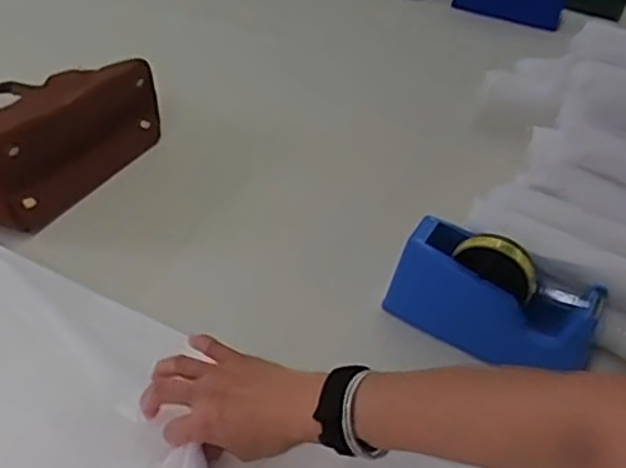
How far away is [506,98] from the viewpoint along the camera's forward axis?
3.392ft

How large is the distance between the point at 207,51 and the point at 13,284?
633 mm

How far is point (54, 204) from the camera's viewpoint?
33.85 inches

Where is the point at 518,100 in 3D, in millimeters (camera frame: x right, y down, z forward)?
(290, -188, 1030)

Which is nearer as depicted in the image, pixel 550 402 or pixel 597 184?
pixel 550 402

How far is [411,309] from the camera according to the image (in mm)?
729

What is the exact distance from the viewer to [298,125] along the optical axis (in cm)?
124.6

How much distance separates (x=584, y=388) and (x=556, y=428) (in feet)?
0.085

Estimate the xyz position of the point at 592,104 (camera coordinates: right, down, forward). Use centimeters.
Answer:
(31.0, -14.4, 80.9)

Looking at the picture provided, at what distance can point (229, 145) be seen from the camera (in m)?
1.040

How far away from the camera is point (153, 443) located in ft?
1.953

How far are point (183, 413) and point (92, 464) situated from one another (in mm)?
83

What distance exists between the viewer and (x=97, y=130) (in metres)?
0.906

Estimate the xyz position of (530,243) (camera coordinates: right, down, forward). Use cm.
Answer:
(21.5, 0.9, 72.4)

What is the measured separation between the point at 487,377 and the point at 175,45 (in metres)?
0.943

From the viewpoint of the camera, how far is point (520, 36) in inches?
47.50

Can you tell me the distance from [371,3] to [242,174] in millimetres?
464

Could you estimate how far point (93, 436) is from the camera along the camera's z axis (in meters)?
0.608

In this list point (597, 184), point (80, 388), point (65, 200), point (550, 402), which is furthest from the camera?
point (65, 200)

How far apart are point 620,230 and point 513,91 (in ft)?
1.184

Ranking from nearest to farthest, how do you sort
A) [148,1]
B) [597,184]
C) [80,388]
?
[80,388] → [597,184] → [148,1]

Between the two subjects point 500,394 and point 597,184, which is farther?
point 597,184

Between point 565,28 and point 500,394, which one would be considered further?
point 565,28
